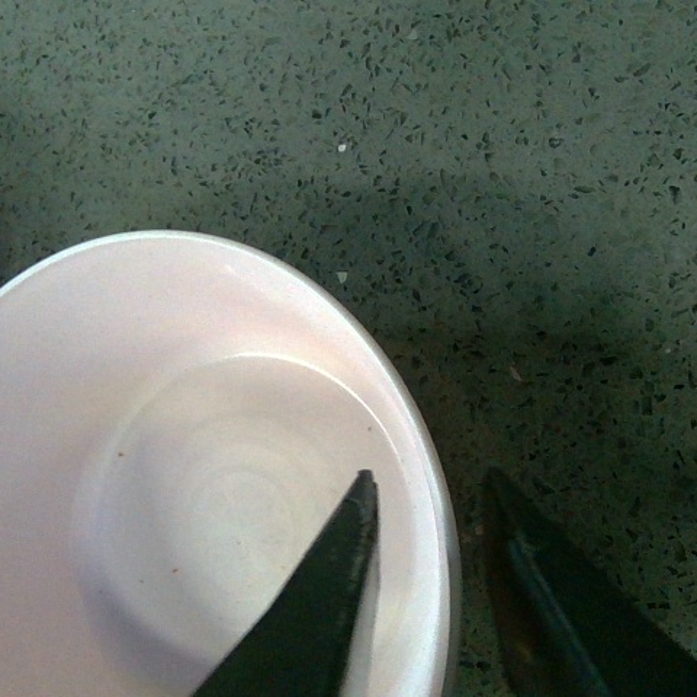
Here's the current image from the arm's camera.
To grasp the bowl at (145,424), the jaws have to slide left.
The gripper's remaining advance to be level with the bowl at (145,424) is 42 mm.
